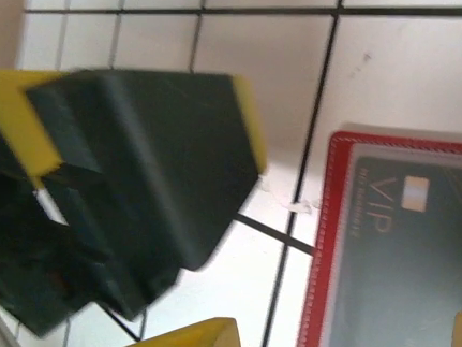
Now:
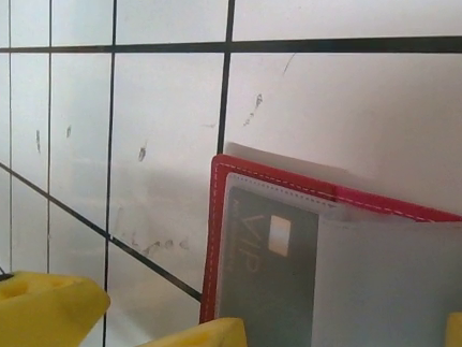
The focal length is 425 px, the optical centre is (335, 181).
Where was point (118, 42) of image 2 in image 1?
[210, 5]
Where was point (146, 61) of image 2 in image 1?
[241, 23]
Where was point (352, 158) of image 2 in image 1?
[458, 106]
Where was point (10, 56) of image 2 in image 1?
[71, 17]
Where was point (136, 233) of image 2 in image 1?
hidden
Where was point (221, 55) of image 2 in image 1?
[328, 19]
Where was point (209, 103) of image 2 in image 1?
[310, 60]
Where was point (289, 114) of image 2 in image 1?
[397, 69]
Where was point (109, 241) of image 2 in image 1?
hidden
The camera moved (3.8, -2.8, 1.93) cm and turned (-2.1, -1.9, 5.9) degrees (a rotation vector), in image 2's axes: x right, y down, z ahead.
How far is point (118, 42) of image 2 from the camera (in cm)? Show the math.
Match in image 1: (210, 5)
Lens distortion: small
With the camera's turn undone = (210, 5) rotated by (2.1, 1.9, -5.9) degrees = (205, 2)
Disparity in x = 205 - 118 = 87 px
Pixels from centre = 205 - 335 = -130 px
Depth = (focal length × move right - pixels from centre × move ahead) / disparity = (425 × 3.8 - (-130) × 1.93) / 87 = (1615 - (-250.9)) / 87 = 1865.9 / 87 = 21.4 cm
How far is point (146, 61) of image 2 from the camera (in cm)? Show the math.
Match in image 1: (241, 23)
Lens distortion: small
With the camera's turn undone = (241, 23) rotated by (2.1, 1.9, -5.9) degrees = (238, 16)
Disparity in x = 238 - 146 = 92 px
Pixels from centre = 238 - 335 = -97 px
Depth = (focal length × move right - pixels from centre × move ahead) / disparity = (425 × 3.8 - (-97) × 1.93) / 92 = (1615 - (-187.21)) / 92 = 1802.21 / 92 = 19.6 cm
